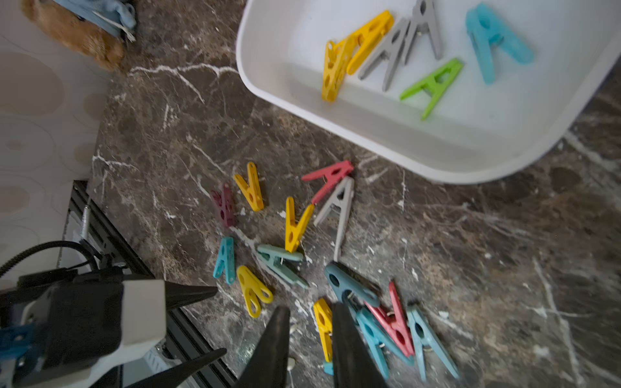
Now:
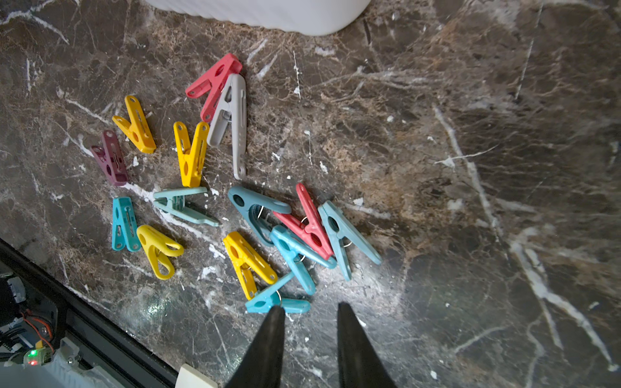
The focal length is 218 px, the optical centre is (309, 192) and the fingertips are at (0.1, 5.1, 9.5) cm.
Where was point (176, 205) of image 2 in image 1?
[276, 262]
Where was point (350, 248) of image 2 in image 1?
[428, 351]
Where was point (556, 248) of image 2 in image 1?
out of view
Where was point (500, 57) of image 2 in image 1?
[612, 239]
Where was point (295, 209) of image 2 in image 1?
[381, 299]
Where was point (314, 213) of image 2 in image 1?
[401, 314]
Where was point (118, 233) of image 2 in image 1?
[220, 266]
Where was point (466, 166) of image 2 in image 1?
[559, 322]
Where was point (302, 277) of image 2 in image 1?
[380, 360]
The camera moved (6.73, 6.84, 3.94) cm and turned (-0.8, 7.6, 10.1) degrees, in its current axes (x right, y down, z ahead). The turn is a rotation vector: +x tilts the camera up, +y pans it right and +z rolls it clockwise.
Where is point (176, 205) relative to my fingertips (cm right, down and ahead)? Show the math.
In image 1: (276, 262)
Lens distortion: small
Without the rotation = (276, 262) rotated by (0.8, -7.6, -10.1) degrees = (259, 268)
Shift in x = 259 − 176 = 83 px
Pixels from centre = 259 − 309 = -50 px
Depth = (focal length × move right − pixels from centre × move ahead) ÷ shift = (218 × 6.73 − (-50) × 3.94) ÷ 83 = (1467.14 − (-197)) ÷ 83 = 1664.14 ÷ 83 = 20.0 cm
Right of the camera = (x − centre x) × depth ÷ focal length = (176 − 309) × 20.0 ÷ 218 = -12.2 cm
Down from the camera = (y − centre y) × depth ÷ focal length = (205 − 192) × 20.0 ÷ 218 = 1.2 cm
Offset = (right, down, depth) − fingertips = (-12.2, 1.2, 20.0) − (0.1, 5.1, 9.5) = (-12.3, -3.9, 10.5) cm
Would the fingertips close on that exact spot? no
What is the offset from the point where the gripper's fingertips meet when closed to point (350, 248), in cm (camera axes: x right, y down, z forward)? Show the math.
In image 1: (428, 351)
Lens distortion: small, but non-square pixels can throw off triangulation
Depth ≈ 16.6 cm
Right of the camera ≈ 3.1 cm
Down from the camera ≈ 4.0 cm
Offset = (right, down, depth) − fingertips = (3.1, 4.0, 16.6) − (0.1, 5.1, 9.5) = (3.0, -1.1, 7.1) cm
Would the fingertips close on that exact spot? no
